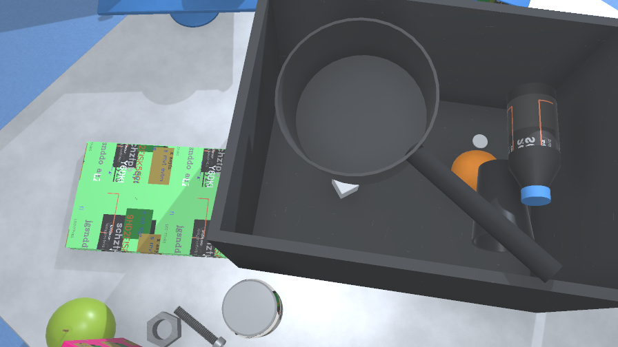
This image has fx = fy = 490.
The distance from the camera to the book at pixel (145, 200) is 67.0 cm.
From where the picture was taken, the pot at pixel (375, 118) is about 58.8 cm away.
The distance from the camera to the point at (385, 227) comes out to 67.2 cm.
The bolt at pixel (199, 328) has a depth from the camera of 62.1 cm.
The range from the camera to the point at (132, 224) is 65.9 cm.
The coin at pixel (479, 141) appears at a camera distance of 70.9 cm.
